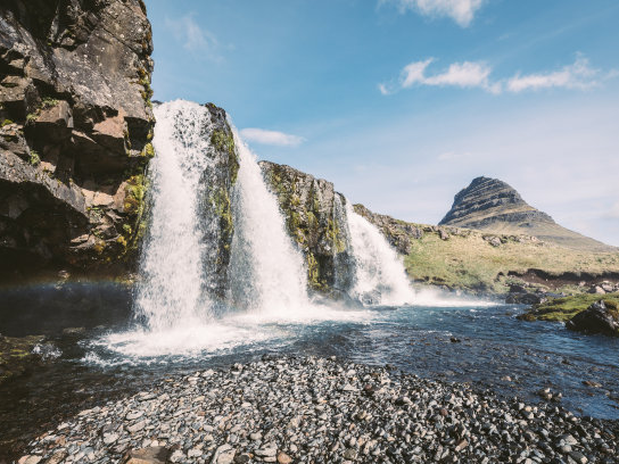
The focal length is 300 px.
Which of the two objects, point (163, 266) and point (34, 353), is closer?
point (34, 353)

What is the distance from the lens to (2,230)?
43.7ft

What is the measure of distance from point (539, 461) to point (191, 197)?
2335 cm

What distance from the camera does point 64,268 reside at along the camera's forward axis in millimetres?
16810

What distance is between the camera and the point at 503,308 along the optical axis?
40.8 metres

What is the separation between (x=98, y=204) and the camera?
1697cm

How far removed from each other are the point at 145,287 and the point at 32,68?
1314 cm

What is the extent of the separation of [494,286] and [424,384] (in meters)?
74.5

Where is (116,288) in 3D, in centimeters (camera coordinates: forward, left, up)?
(1971, 1246, -365)

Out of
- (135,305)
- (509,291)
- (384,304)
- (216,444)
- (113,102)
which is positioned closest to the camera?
(216,444)

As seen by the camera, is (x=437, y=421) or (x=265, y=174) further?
(x=265, y=174)

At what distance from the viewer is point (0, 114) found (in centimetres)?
1200

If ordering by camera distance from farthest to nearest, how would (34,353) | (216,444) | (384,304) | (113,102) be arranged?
(384,304) > (113,102) > (34,353) > (216,444)

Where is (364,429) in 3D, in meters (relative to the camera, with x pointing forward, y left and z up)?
(7.44, -1.40, -4.98)

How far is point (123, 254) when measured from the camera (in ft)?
60.4

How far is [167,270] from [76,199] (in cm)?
762

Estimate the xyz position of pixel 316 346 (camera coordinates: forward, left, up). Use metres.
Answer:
(16.20, -0.43, -6.24)

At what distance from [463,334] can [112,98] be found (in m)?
26.1

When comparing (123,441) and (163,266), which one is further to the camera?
(163,266)

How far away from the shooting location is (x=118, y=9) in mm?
18730

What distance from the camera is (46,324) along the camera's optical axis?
1730 cm

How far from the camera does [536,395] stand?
9.59 metres

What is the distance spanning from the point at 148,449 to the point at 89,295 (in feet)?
50.9
